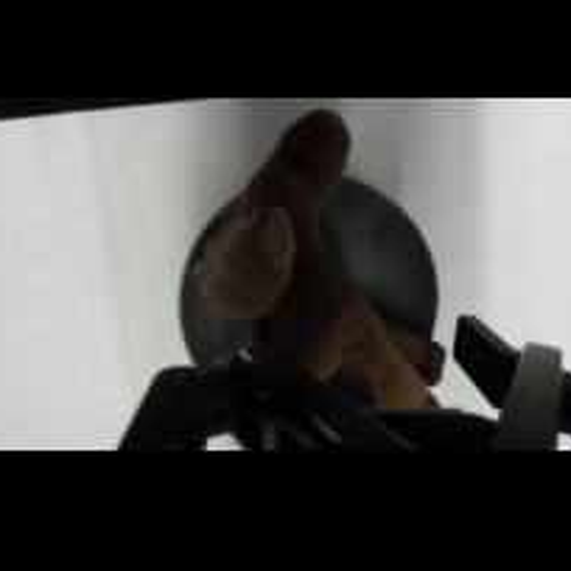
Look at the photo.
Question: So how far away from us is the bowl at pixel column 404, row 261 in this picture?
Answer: ~24.7 cm.

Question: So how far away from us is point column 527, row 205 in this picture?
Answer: ~28.9 cm.

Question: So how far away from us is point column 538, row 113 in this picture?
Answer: ~27.9 cm.

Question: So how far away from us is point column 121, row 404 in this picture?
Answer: ~29.4 cm.

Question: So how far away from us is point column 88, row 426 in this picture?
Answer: ~29.5 cm.

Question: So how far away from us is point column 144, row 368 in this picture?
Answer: ~29.0 cm.

